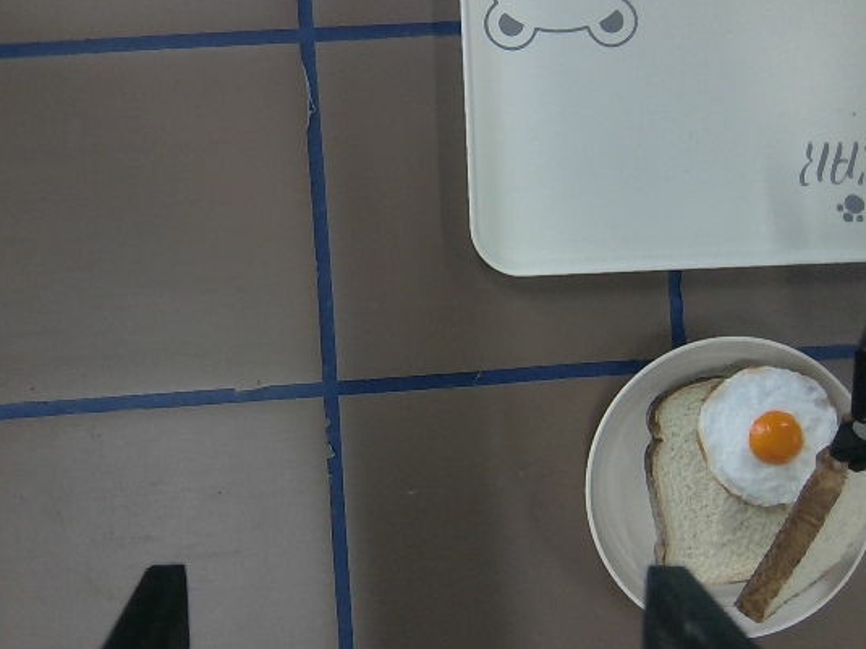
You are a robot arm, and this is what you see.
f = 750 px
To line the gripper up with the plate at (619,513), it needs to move 6.5in right.
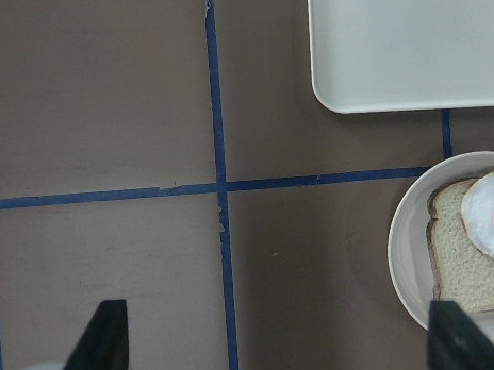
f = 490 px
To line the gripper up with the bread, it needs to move 9.4in right.
